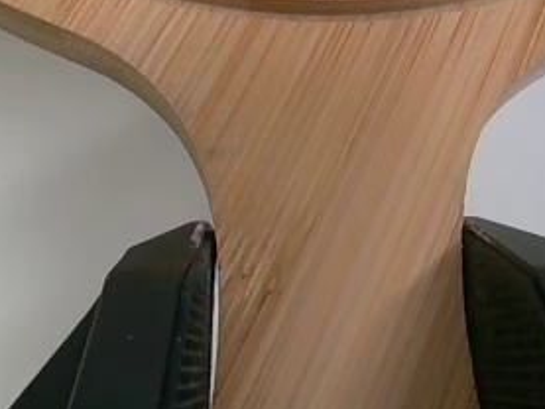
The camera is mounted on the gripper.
Operator: Depth to the point at x=288, y=105, please. Tell me briefly.
Robot: Estimated at 4.0 inches.
Operator: Report the point-to-point distance between the point at x=339, y=307 and the point at x=400, y=97. Tell me briefly.
Robot: About 1.2 inches, straight-line.
Operator: The point at x=298, y=378 is how far from the camera? Answer in a sentence.
Robot: I'd say 3.5 inches.
Operator: I want to know how far the point at x=447, y=207 is from the point at x=288, y=105. Tell me briefly.
Robot: Just about 1.0 inches.
Operator: Next, the distance between the point at x=298, y=378 and the point at x=439, y=313. Tell me briefly.
Robot: About 0.7 inches apart.
Operator: what is distance of the point at x=429, y=81 to the camera
Tell me briefly.
Robot: 4.1 inches or so.
Operator: distance from camera to the point at x=447, y=207? Tell me briefly.
Robot: Around 3.9 inches.
